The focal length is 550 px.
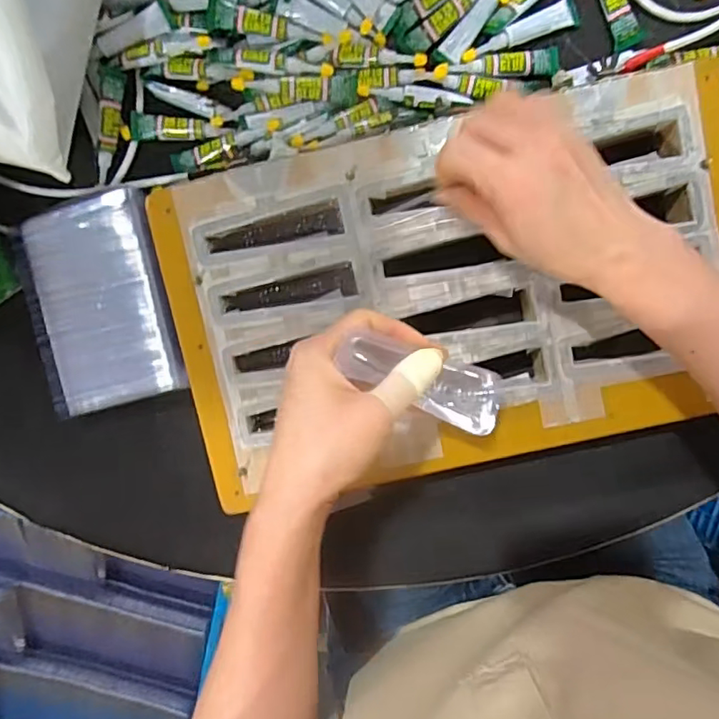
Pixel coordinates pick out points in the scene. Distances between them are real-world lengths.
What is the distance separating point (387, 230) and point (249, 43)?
16.8 cm

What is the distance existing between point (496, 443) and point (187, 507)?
24.5cm

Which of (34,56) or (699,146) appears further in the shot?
(699,146)

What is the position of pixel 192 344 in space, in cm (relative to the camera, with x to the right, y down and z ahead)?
(-11.5, -1.0, 38.2)

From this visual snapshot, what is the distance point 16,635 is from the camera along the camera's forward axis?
24.43 inches

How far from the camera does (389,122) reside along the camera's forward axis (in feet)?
1.262

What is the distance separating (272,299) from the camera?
1.251ft

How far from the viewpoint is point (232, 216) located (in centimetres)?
37.5

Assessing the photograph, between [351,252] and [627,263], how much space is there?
0.169m

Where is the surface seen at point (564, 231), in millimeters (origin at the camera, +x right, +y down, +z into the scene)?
(108, -67, 293)

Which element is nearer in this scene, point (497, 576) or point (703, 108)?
point (703, 108)

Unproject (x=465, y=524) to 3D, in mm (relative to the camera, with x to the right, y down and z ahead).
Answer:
(84, 132, 435)

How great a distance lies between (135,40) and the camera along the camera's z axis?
1.279 feet

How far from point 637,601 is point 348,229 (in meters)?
0.308

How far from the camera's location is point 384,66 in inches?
15.33

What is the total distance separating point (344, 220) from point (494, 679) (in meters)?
0.279

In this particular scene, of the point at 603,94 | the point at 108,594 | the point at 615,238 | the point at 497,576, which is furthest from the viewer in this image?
the point at 108,594

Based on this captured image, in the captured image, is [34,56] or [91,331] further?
[91,331]

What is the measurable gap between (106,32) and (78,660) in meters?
0.643

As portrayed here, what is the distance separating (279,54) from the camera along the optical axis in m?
0.382

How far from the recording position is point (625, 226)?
0.956 feet

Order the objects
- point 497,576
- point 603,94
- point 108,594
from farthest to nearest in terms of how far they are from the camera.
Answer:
point 108,594, point 497,576, point 603,94

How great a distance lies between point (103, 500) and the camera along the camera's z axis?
1.441 ft
